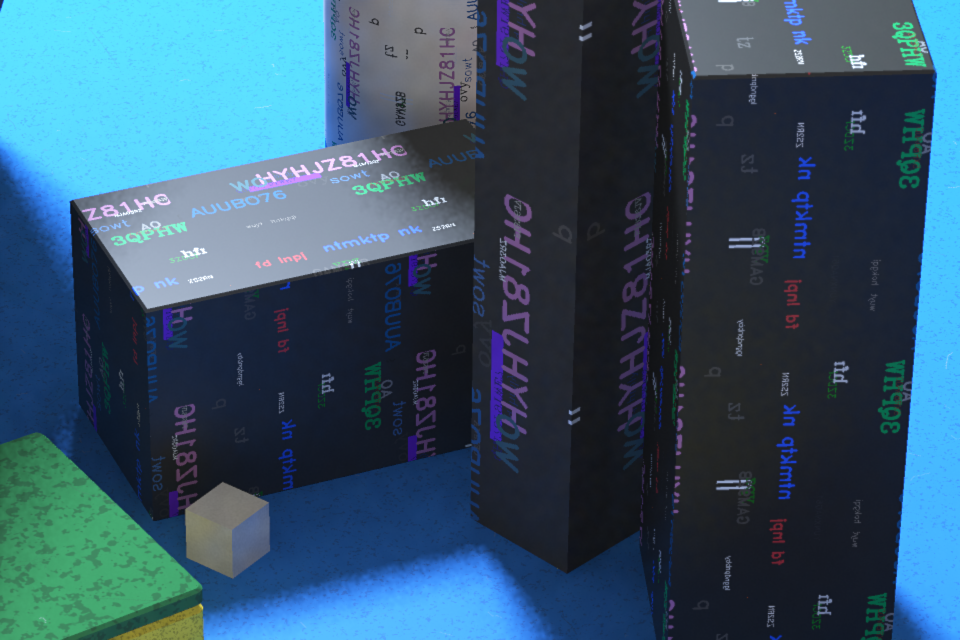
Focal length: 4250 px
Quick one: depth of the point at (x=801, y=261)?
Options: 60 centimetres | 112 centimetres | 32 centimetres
112 centimetres
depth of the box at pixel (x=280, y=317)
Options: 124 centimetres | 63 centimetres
124 centimetres
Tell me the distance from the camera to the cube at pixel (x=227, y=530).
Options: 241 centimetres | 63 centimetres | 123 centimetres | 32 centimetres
123 centimetres
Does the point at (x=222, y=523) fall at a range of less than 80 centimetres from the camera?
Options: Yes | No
No
